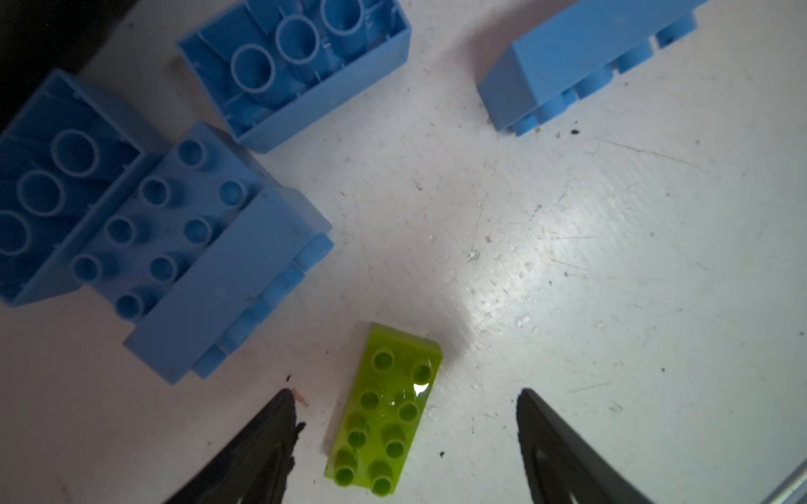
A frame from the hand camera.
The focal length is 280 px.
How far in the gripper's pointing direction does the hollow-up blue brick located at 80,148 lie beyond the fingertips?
3 centimetres
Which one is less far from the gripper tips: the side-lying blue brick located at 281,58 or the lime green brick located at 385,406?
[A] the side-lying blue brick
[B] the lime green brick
[B] the lime green brick
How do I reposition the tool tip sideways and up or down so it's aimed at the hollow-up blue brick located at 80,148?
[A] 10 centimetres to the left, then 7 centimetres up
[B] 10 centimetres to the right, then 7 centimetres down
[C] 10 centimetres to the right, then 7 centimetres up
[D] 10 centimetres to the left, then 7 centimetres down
[A] 10 centimetres to the left, then 7 centimetres up
